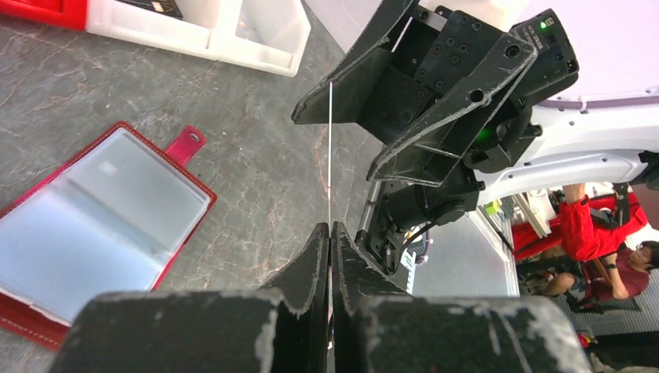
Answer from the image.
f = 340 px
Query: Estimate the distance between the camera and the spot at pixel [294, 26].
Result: Approximately 17.1 inches
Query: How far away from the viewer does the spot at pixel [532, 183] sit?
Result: Approximately 17.0 inches
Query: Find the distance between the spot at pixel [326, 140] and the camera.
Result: Approximately 19.8 inches
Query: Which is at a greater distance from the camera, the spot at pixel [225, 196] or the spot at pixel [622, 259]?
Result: The spot at pixel [622, 259]
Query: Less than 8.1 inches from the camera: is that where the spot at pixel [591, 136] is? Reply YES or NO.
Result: NO
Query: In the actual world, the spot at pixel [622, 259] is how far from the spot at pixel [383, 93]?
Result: Approximately 145.5 inches
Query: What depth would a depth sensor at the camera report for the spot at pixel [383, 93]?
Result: Approximately 9.8 inches
